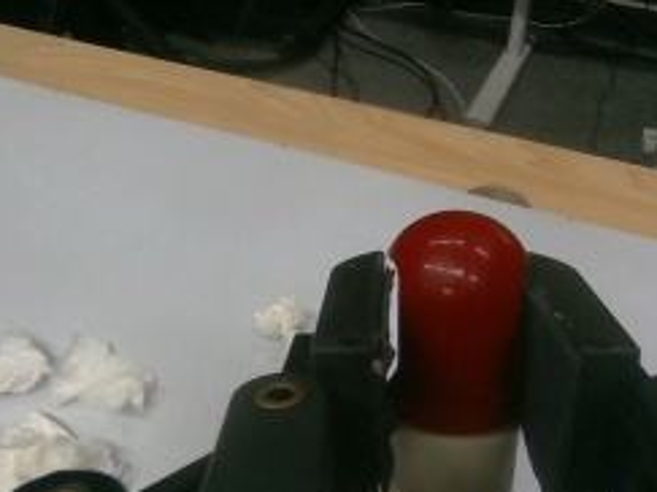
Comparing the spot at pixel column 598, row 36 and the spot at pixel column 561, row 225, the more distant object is the spot at pixel column 598, row 36.
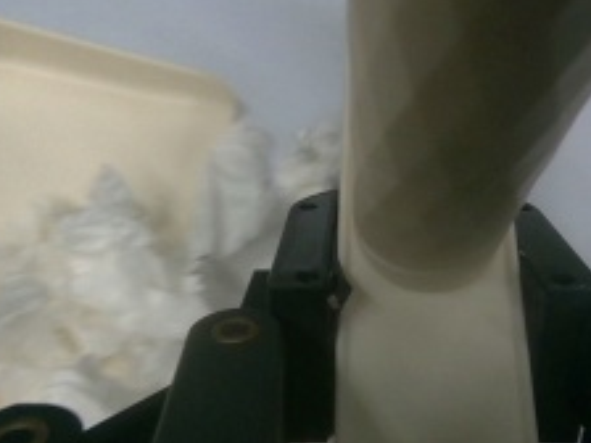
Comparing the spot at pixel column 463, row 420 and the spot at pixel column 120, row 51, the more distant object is the spot at pixel column 120, row 51.
